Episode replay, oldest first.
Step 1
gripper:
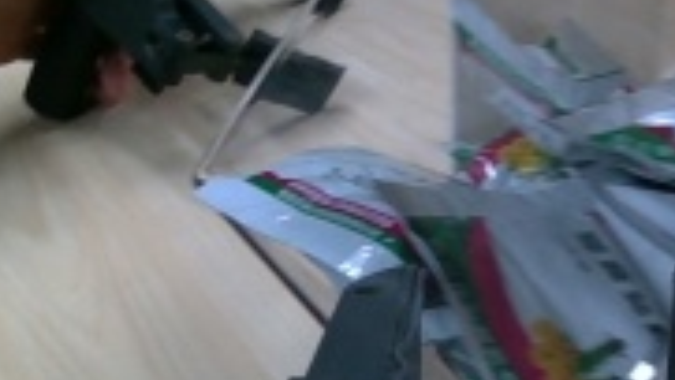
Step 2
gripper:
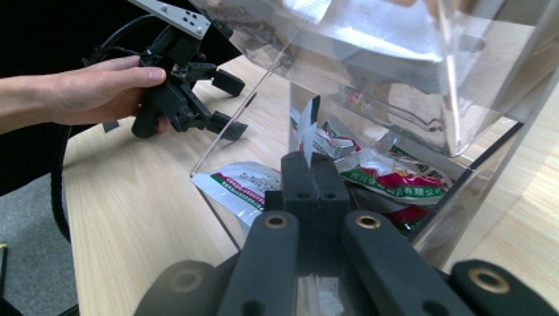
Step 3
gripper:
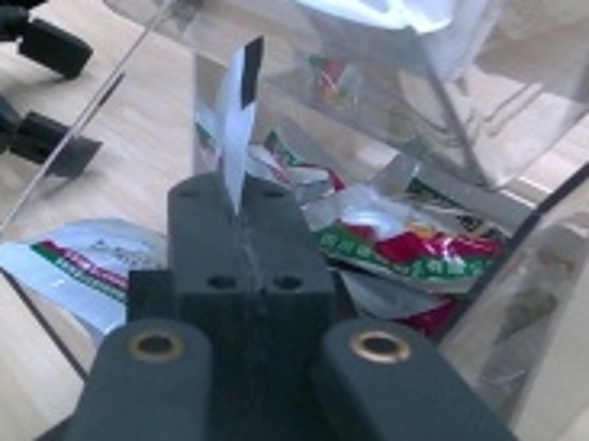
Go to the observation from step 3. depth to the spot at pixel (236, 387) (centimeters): 8.3
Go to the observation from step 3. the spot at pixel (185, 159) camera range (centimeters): 35.3
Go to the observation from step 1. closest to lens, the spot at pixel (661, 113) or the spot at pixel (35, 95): spot at pixel (661, 113)
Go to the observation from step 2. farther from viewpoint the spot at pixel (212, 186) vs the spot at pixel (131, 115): spot at pixel (131, 115)
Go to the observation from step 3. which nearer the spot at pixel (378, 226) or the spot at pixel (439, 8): spot at pixel (439, 8)
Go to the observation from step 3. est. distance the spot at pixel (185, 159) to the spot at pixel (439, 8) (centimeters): 27.0
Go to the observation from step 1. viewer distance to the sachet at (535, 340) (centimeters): 15.6
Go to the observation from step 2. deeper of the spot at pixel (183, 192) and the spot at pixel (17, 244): spot at pixel (17, 244)
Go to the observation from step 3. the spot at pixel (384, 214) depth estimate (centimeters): 20.0
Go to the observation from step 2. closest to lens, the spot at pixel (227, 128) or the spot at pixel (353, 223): spot at pixel (353, 223)
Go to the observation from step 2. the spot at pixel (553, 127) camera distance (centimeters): 13.4
